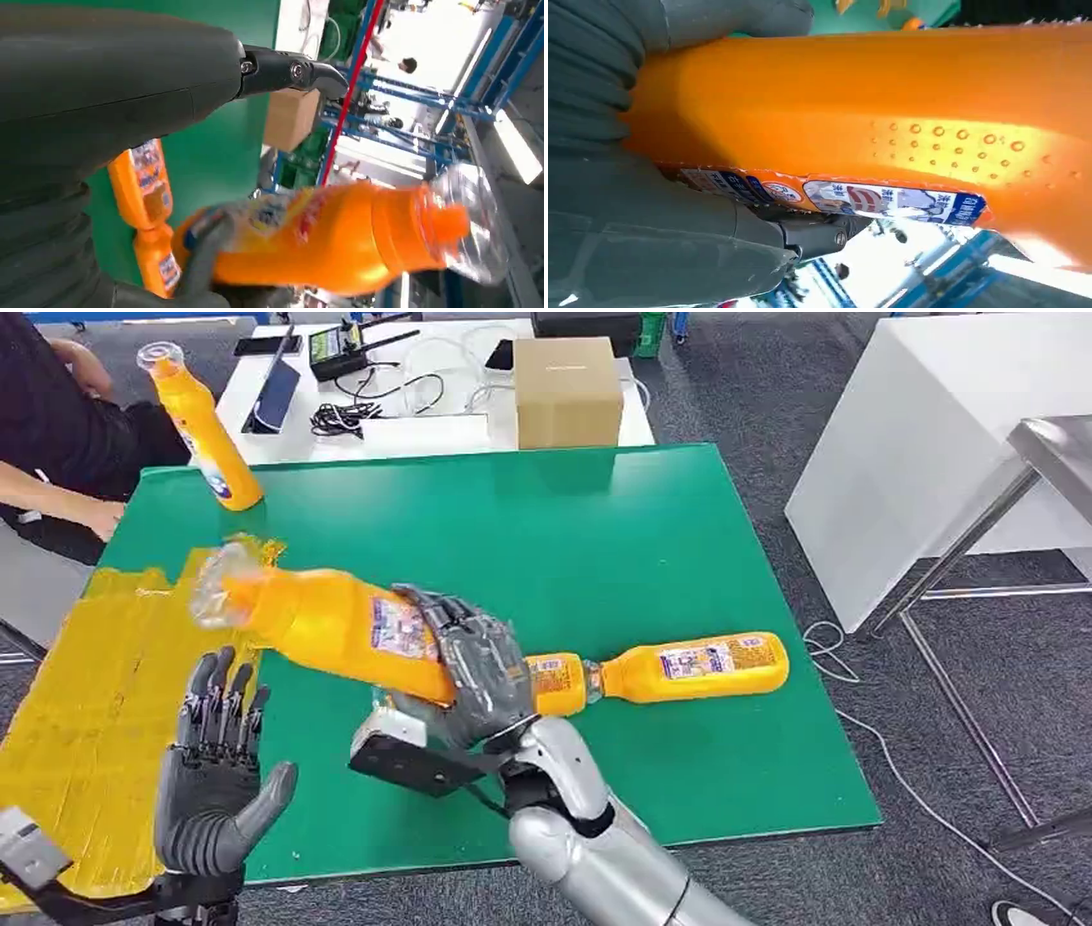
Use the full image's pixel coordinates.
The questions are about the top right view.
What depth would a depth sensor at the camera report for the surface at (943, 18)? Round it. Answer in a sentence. The distance from the camera to the surface at (943, 18) comes out to 83 cm.
